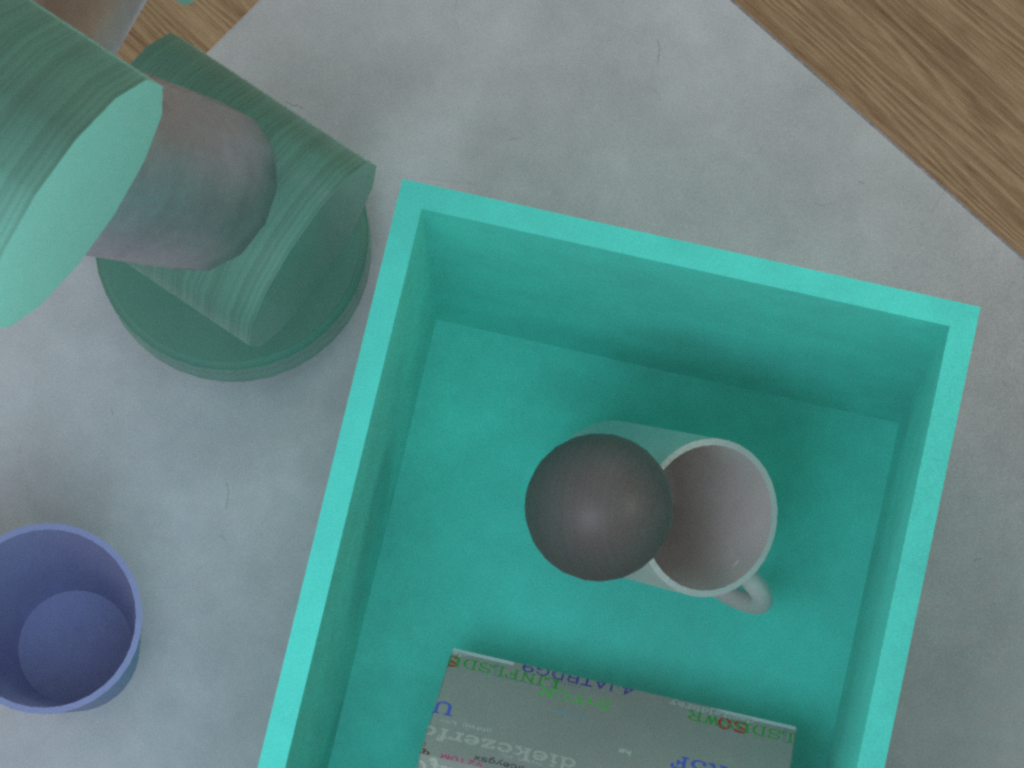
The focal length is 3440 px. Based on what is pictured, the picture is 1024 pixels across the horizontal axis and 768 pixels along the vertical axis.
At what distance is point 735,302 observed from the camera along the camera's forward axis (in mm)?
1550

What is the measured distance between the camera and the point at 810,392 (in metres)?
1.693

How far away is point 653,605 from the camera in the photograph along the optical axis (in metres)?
1.697

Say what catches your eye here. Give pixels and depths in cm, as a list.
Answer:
- ball (599, 507): 151.5 cm

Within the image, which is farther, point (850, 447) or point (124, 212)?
point (850, 447)

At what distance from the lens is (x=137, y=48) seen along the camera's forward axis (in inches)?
97.53

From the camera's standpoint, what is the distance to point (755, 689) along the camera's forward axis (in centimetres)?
168.8

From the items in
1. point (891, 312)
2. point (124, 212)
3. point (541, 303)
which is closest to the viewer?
point (124, 212)

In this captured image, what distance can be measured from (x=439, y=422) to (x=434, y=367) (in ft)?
0.093

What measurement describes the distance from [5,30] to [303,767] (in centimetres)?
48.3

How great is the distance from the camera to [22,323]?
1.732m

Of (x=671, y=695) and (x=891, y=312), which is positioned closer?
(x=891, y=312)

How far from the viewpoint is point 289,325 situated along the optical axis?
169.5 centimetres

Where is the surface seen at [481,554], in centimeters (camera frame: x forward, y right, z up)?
(170.3, -1.5, -8.4)

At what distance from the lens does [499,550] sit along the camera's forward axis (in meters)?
1.703

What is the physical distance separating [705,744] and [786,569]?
0.403 feet

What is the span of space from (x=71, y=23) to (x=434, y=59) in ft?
1.777

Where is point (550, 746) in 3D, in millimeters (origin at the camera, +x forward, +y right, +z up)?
(1594, 18, -168)
